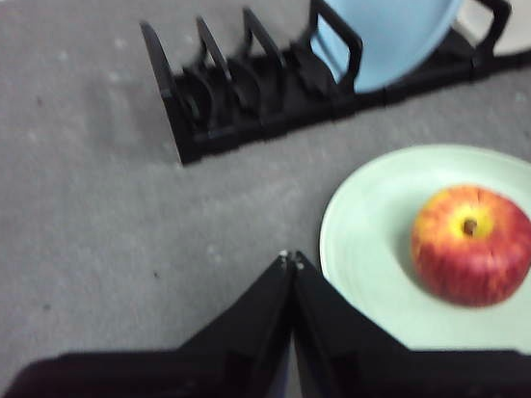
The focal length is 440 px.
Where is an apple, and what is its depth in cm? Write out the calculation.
Location: (471, 237)
Endpoints: (450, 299), (493, 192)
Apparent size = sqrt((493 - 450)^2 + (299 - 192)^2) = 115 px
Actual size ≈ 7.1 cm
Distance from the camera = focal length * actual size / apparent size = 440 * 7.1 / 115 = 27.2 cm
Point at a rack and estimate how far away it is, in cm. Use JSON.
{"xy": [225, 104], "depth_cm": 41.3}
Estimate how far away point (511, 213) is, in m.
0.256
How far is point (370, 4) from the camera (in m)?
0.435
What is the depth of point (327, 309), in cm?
9.3
